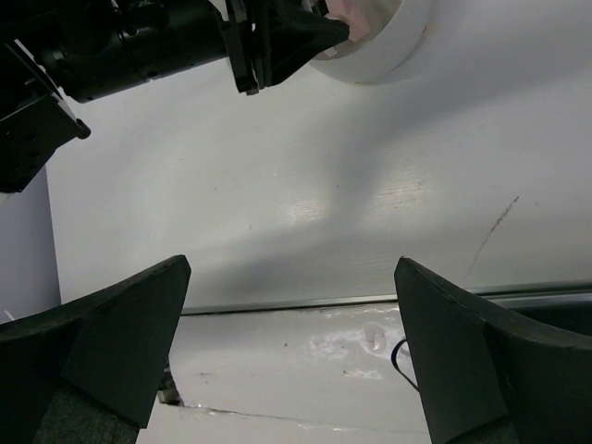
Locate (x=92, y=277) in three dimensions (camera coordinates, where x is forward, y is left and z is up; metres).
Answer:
(0.723, 0.426, -0.118)

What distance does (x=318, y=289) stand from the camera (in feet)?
1.526

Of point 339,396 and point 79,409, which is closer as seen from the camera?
point 79,409

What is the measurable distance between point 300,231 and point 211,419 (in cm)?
34.5

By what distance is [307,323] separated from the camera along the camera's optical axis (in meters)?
0.469

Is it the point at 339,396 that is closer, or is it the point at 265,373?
the point at 339,396

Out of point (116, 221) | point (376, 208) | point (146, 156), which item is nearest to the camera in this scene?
point (376, 208)

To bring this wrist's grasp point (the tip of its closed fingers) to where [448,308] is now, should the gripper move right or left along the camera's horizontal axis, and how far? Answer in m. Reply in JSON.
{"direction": "right", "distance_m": 0.043}

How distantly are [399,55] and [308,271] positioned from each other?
272 millimetres

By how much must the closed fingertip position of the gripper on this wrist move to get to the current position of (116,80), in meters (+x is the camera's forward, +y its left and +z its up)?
(0.075, 0.112, 0.106)

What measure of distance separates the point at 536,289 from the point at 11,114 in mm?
427

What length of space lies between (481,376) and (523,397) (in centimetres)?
1.5

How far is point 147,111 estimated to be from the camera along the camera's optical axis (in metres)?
0.623

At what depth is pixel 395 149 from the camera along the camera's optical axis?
41.0 centimetres

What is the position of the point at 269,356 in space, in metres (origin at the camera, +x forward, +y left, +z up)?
(0.501, 0.048, -0.190)

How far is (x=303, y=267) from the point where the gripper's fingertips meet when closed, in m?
0.329

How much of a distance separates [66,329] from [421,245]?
0.369 m

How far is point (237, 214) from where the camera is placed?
0.528m

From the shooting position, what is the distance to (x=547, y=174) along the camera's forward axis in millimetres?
338

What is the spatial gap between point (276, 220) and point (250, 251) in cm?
6.3

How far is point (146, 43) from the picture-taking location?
0.216 metres

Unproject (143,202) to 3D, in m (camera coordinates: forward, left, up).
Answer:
(0.633, 0.281, 0.030)

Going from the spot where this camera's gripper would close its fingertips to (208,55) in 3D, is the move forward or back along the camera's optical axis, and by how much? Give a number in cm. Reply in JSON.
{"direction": "forward", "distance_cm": 8.8}

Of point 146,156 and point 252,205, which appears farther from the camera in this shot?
point 146,156

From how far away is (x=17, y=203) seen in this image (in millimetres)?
794

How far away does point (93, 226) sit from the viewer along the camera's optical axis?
2.343 feet

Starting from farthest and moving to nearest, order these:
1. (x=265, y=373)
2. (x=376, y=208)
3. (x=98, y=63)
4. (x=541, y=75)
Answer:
(x=265, y=373) > (x=376, y=208) > (x=541, y=75) > (x=98, y=63)
